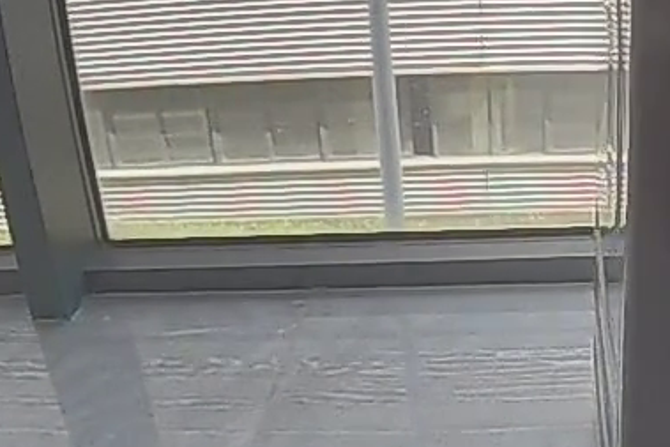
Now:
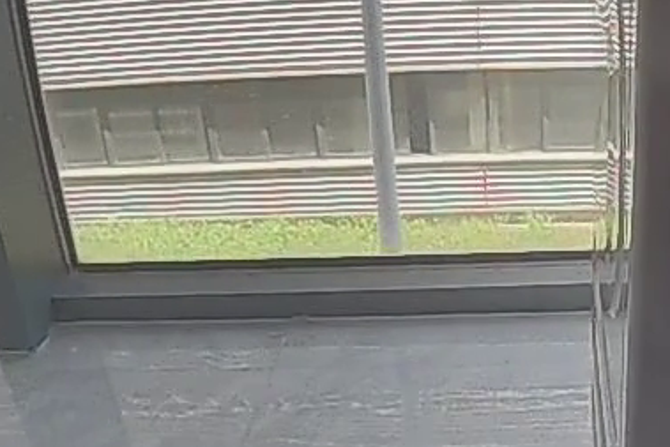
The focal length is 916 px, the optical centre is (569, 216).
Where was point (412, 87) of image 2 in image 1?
[416, 90]
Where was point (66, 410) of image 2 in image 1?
[97, 373]
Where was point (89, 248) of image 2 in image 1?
[119, 228]
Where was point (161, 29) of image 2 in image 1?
[176, 25]
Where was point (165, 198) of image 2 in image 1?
[174, 195]
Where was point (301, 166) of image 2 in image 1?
[306, 168]
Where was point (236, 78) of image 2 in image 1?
[257, 64]
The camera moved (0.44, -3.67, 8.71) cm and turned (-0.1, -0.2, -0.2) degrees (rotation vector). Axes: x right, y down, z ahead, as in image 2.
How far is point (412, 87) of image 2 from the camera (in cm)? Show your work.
Match in image 1: (416, 90)
Lens distortion: small
Corrected for the turn = (416, 90) rotated by (0.1, 0.2, 0.2) degrees = (420, 88)
Shift in x = 420 - 412 = 8 px, too small to triangulate
Estimated depth ~ 124.1 cm
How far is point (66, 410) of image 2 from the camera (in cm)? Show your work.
Match in image 1: (97, 373)
Lens distortion: too large to triangulate
Estimated depth ~ 106.6 cm
